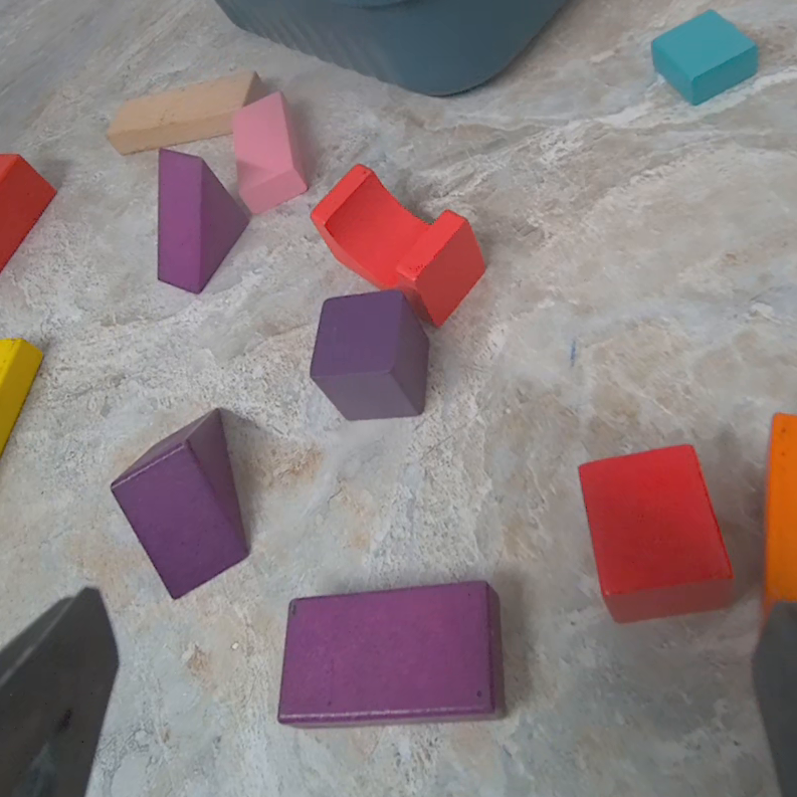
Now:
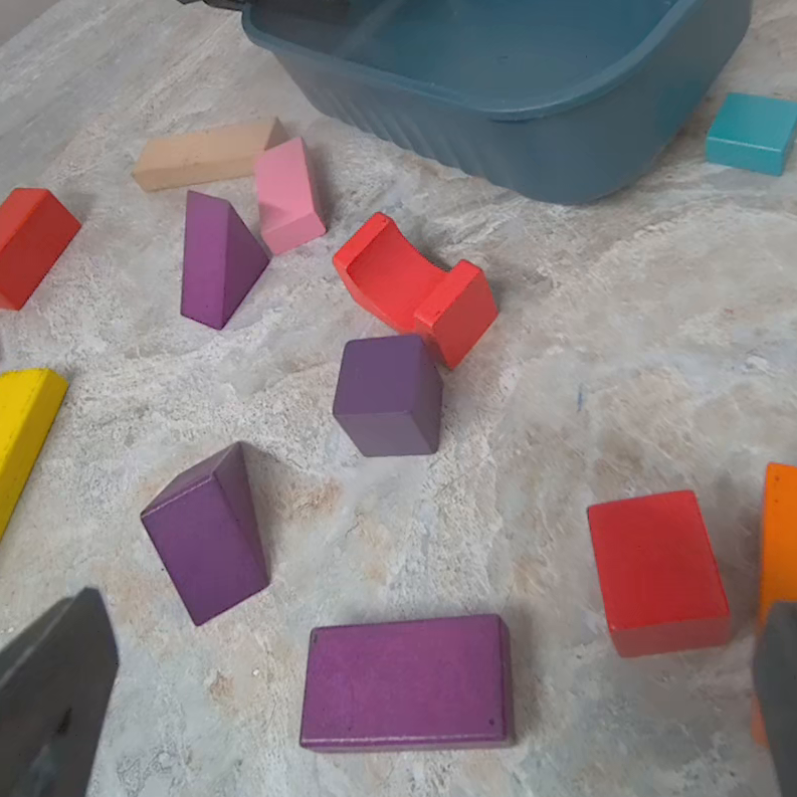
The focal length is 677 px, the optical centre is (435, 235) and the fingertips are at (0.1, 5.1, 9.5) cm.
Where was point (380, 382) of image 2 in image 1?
[360, 340]
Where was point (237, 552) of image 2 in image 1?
[215, 522]
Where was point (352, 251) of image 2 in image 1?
[330, 205]
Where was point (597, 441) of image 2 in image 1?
[591, 397]
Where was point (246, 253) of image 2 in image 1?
[223, 213]
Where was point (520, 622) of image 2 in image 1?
[510, 589]
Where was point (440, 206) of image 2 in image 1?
[426, 158]
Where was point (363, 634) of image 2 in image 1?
[344, 605]
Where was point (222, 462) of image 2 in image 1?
[198, 430]
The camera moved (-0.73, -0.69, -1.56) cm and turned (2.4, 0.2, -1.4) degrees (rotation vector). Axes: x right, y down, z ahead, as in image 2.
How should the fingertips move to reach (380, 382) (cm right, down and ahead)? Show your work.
In image 1: (360, 340)
Lens distortion: small
With the camera's turn undone = (360, 340) rotated by (-2.4, -0.2, 1.4) degrees = (354, 367)
Disparity in x = 354 - 380 = -26 px
Pixels from centre = 354 - 435 = -81 px
Depth = (focal length × move right - pixels from centre × move ahead) / disparity = (677 × (-0.73) - (-81) × (-1.56)) / (-26) = (-494.21 - 126.36) / (-26) = -620.57 / (-26) = 23.9 cm
Right of the camera ≈ -1.9 cm
Down from the camera ≈ 4.8 cm
Offset = (right, down, depth) - fingertips = (-1.9, 4.8, 23.9) - (0.1, 5.1, 9.5) = (-2.0, -0.3, 14.4) cm
Between the fingers? no
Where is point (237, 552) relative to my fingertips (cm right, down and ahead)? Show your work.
In image 1: (215, 522)
Lens distortion: small
With the camera's turn undone = (215, 522) rotated by (-2.4, -0.2, 1.4) degrees = (201, 551)
Disparity in x = 201 - 237 = -36 px
Pixels from centre = 201 - 435 = -234 px
Depth = (focal length × move right - pixels from centre × move ahead) / disparity = (677 × (-0.73) - (-234) × (-1.56)) / (-36) = (-494.21 - 365.04) / (-36) = -859.25 / (-36) = 23.9 cm
Right of the camera ≈ -7.0 cm
Down from the camera ≈ 10.4 cm
Offset = (right, down, depth) - fingertips = (-7.0, 10.4, 23.9) - (0.1, 5.1, 9.5) = (-7.1, 5.3, 14.4) cm
Between the fingers? no
